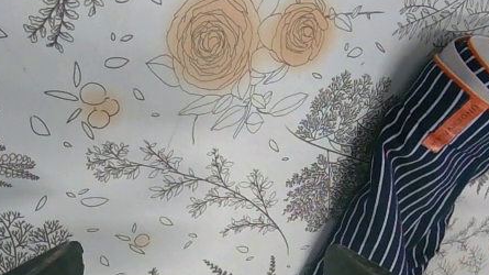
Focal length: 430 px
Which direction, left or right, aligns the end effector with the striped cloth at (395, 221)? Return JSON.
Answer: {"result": "right"}
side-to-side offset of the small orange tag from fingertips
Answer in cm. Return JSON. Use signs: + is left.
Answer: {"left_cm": -12.5}
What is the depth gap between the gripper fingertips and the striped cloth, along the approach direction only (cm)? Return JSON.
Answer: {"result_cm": 6.1}
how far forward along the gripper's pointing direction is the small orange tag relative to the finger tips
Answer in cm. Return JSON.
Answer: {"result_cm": 8.1}
